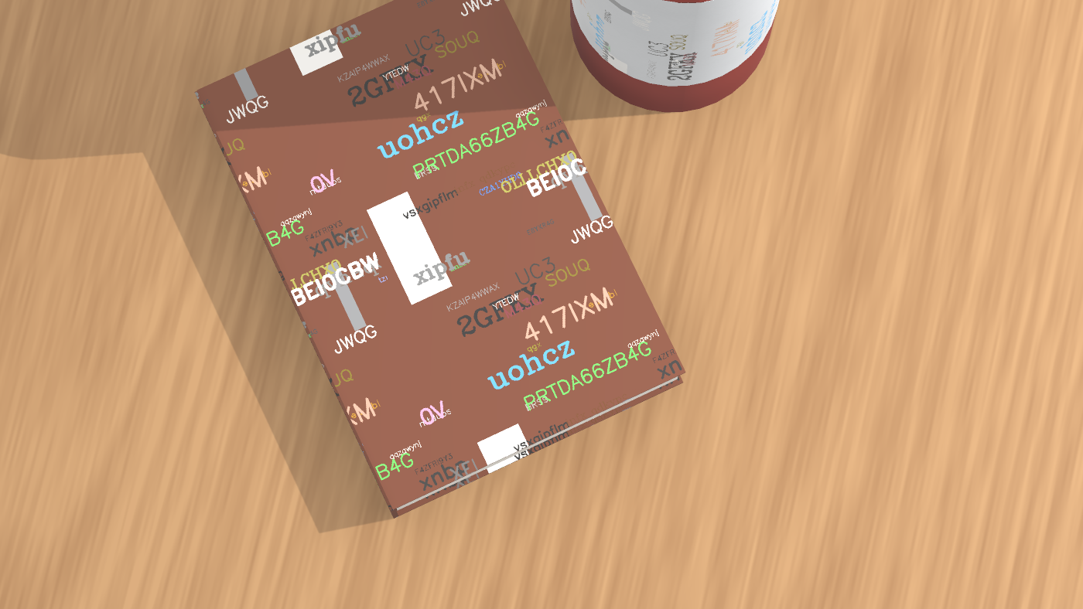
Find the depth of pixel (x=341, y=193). 118.0 centimetres
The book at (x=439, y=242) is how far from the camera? 117.6 centimetres
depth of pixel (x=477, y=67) 118.8 centimetres
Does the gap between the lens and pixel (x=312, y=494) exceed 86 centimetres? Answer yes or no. yes
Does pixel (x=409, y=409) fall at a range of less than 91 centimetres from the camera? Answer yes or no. no
